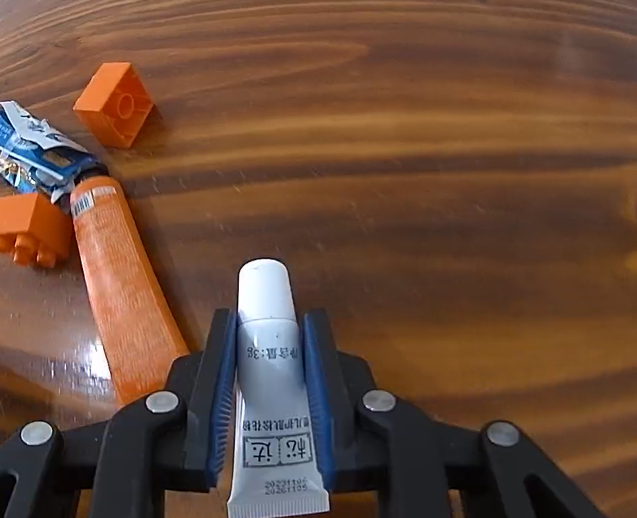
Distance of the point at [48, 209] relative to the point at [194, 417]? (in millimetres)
125 mm
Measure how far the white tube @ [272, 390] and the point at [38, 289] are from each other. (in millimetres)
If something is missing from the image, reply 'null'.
131 mm
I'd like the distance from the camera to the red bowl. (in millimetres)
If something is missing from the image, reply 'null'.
null
